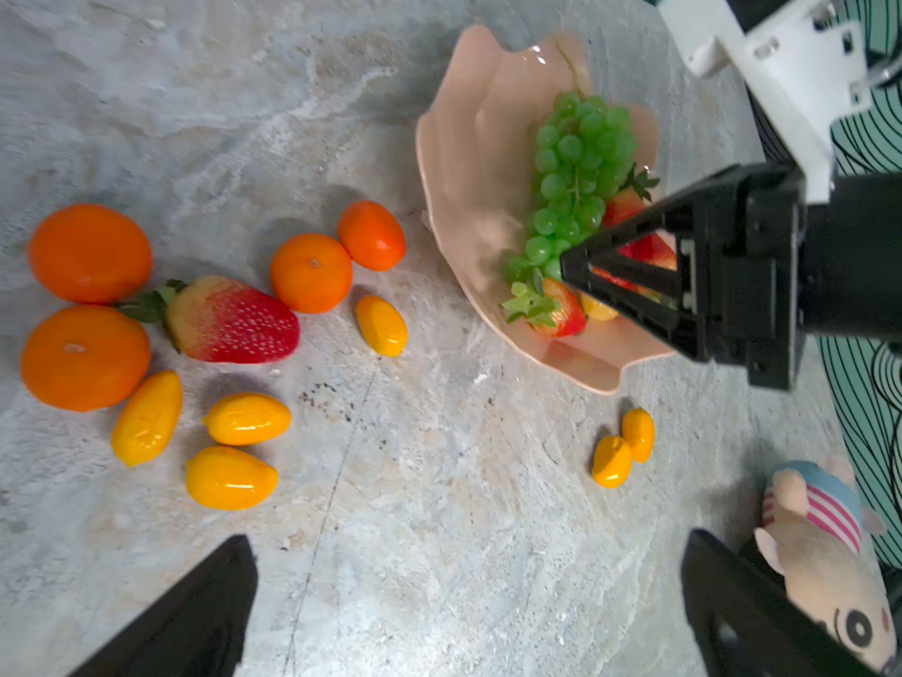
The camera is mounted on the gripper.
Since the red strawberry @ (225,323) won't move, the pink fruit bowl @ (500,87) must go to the left in the image to meet it.
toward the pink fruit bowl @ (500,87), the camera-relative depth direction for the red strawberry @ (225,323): farther
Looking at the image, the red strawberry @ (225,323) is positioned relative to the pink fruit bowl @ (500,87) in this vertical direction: down.
